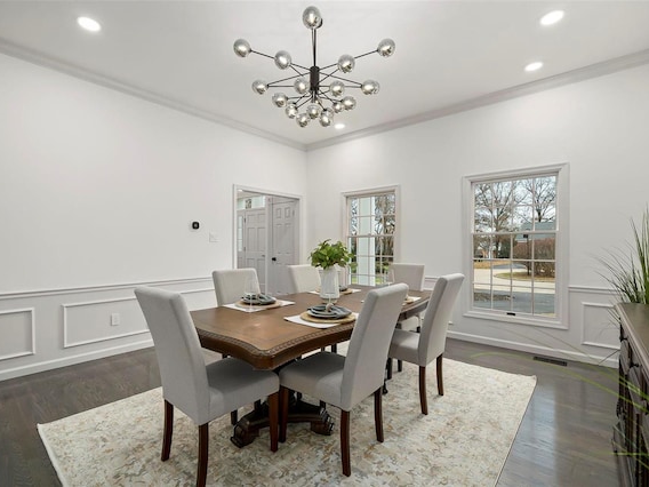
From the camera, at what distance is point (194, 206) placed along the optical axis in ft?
14.2

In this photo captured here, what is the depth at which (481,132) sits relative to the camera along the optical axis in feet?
13.6

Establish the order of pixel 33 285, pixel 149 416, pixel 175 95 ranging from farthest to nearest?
pixel 175 95, pixel 33 285, pixel 149 416

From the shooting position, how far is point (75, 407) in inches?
97.3

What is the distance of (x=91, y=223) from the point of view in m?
3.44

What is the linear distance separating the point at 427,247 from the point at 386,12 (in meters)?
2.82

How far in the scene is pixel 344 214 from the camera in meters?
5.46

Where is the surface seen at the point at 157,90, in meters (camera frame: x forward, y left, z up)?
(3.84, 1.95, 1.77)

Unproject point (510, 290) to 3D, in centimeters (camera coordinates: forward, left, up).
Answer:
(405, -220, -57)

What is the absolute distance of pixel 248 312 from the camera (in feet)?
7.64

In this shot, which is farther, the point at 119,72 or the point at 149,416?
the point at 119,72

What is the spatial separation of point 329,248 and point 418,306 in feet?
2.75

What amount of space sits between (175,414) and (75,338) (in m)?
1.77

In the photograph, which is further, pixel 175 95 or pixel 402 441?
pixel 175 95

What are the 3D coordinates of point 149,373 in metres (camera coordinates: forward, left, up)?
(3.14, 1.67, -1.24)

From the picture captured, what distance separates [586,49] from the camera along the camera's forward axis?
3.15 m

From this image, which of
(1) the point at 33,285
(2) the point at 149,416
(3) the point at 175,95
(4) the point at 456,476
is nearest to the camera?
(4) the point at 456,476

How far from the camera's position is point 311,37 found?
286cm

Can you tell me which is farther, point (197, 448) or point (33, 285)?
point (33, 285)

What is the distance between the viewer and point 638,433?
138 cm

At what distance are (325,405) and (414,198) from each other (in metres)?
3.13

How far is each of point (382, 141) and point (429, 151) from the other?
768mm

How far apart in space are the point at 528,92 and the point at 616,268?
207cm
